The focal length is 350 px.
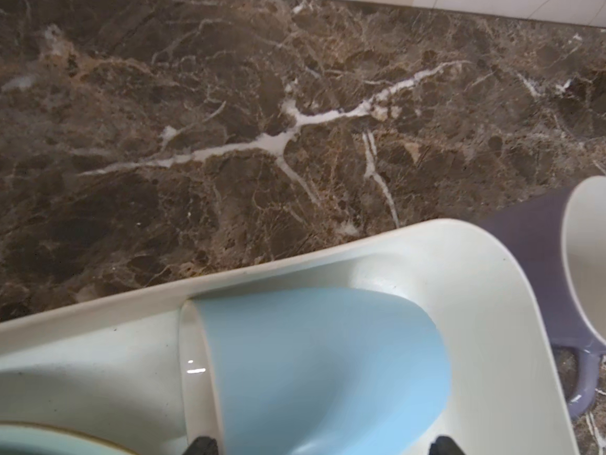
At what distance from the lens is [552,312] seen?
0.167 m

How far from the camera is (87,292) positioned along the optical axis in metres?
0.169

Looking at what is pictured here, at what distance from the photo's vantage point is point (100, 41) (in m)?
0.199

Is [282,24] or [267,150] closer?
[267,150]

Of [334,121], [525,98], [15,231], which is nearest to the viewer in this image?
[15,231]

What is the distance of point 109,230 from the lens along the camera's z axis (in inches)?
7.02

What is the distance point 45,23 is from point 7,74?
31 mm

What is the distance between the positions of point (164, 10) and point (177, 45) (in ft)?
0.068

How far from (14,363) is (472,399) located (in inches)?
9.01

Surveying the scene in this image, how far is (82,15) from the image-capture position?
0.198 m

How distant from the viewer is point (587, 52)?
0.363m

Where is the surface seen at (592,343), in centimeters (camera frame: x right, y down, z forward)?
(14.2, 5.3, 16.1)

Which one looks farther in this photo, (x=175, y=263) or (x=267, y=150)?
(x=267, y=150)

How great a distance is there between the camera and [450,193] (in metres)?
0.258

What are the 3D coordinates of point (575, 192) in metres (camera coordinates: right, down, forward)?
(0.138, -0.016, 0.173)

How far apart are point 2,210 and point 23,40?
80 millimetres

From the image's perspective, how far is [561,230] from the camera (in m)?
0.164

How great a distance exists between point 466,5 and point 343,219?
23.2 centimetres

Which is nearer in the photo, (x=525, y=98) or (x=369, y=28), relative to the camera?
(x=369, y=28)

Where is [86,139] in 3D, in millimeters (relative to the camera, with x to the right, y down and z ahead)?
(-107, -40, 185)

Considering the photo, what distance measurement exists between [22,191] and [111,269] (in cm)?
5.0

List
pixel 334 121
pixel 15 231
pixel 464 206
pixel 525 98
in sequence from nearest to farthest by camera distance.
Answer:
1. pixel 15 231
2. pixel 334 121
3. pixel 464 206
4. pixel 525 98

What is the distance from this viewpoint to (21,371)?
15.4cm
